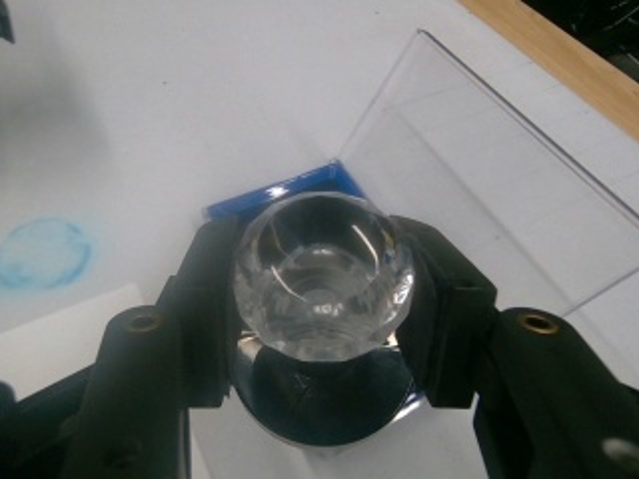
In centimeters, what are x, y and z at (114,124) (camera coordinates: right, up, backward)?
(-13.5, 7.6, -27.3)

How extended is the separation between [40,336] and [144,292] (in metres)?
0.051

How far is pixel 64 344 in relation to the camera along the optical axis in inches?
7.62

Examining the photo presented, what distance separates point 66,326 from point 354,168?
186mm

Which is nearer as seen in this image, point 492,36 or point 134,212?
point 134,212

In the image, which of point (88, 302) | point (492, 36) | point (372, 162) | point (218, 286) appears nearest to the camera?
point (218, 286)

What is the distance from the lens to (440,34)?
1.247ft

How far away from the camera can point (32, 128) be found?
262mm

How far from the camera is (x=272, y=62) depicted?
1.080 ft

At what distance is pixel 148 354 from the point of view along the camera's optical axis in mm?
62

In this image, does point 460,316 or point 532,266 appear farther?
point 532,266

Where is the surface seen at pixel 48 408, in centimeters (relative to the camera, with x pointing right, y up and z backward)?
(-4.0, -2.5, -6.1)

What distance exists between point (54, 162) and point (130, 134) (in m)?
0.049

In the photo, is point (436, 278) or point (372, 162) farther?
point (372, 162)

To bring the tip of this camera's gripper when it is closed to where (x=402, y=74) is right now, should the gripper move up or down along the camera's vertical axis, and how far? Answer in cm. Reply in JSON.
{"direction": "up", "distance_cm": 8.9}

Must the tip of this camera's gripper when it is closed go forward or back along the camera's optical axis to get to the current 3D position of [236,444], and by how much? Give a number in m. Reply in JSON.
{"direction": "forward", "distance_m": 0.070}

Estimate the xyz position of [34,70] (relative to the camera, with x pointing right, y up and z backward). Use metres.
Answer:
(-0.204, 0.121, -0.291)

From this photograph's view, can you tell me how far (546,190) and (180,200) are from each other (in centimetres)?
18.4

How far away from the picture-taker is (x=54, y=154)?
0.253 m

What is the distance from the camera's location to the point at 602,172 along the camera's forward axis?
0.310m

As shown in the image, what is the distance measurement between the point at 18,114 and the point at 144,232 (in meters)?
0.132

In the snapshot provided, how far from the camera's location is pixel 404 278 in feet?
0.285

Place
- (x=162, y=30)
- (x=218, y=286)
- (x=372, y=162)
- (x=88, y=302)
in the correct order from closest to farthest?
1. (x=218, y=286)
2. (x=88, y=302)
3. (x=372, y=162)
4. (x=162, y=30)

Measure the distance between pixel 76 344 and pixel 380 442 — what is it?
14.6cm

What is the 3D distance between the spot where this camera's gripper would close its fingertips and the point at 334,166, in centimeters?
15.2

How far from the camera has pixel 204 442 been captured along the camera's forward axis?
18.1cm

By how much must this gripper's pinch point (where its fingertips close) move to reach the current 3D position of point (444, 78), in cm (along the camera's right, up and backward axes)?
(5.9, 8.1, -9.4)
